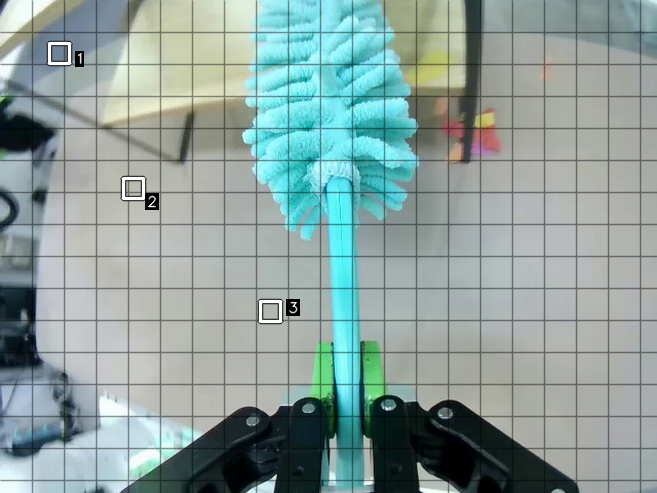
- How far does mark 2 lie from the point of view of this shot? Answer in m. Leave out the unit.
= 0.544
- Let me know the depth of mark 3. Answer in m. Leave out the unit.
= 0.454
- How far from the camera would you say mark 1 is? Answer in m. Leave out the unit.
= 2.103
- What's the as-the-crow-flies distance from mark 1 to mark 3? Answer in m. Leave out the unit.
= 3.162
